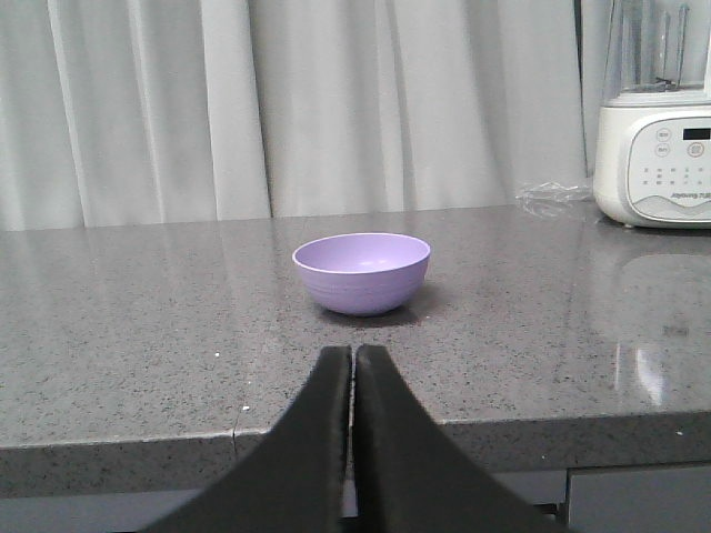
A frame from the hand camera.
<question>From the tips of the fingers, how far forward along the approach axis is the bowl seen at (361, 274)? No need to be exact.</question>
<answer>In the pointing direction, the distance still to close between the jaws and the bowl seen at (361, 274) is 13 in.</answer>
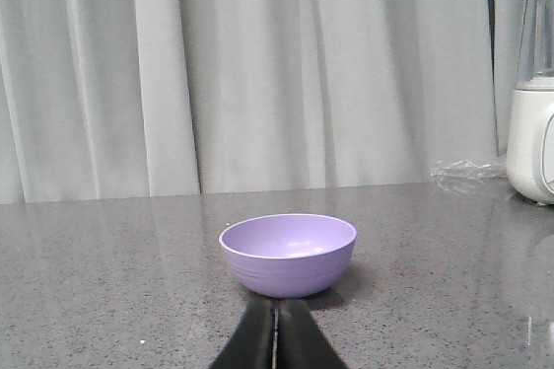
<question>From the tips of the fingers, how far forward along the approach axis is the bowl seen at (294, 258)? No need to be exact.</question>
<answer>In the pointing direction, the distance still to close between the jaws and the bowl seen at (294, 258) is 11 in.</answer>
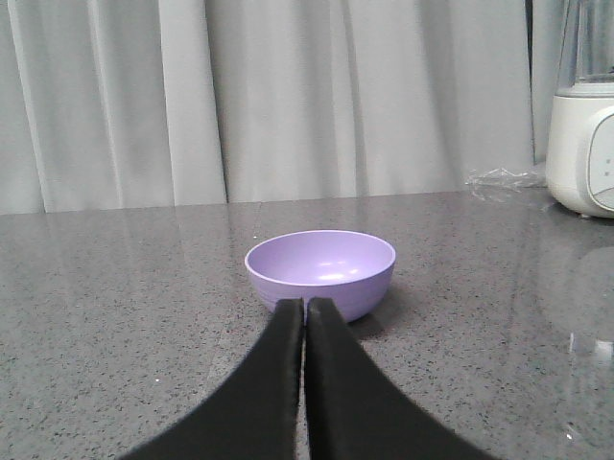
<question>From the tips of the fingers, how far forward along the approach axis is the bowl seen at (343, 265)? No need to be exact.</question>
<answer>In the pointing direction, the distance still to close between the jaws and the bowl seen at (343, 265) is 13 in.</answer>
